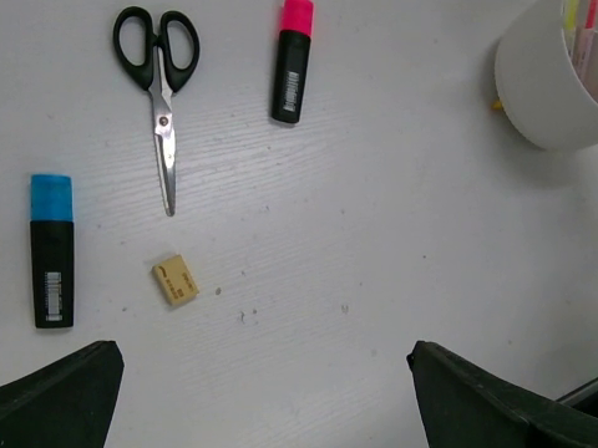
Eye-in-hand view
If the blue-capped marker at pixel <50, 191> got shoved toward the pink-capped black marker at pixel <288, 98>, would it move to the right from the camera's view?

yes

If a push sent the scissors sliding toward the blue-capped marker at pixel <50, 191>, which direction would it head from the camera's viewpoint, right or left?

left

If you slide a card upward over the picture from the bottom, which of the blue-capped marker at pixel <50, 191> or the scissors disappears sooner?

the blue-capped marker

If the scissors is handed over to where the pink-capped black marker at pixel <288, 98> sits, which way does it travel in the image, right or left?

right

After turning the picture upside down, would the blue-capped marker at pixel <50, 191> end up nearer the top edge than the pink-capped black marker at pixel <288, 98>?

yes

